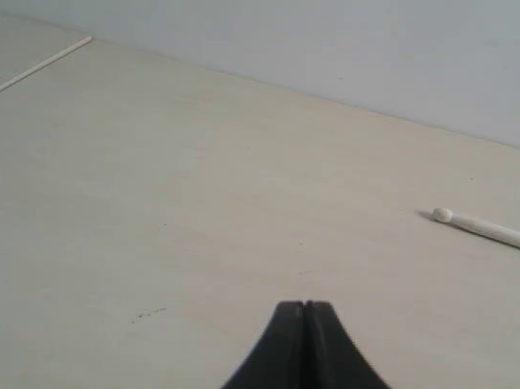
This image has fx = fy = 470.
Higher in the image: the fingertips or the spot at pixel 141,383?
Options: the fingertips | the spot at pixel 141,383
the fingertips
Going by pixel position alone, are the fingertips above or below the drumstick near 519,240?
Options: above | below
below
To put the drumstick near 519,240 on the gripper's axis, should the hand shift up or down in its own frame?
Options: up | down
down
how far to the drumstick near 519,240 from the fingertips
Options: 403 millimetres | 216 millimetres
403 millimetres
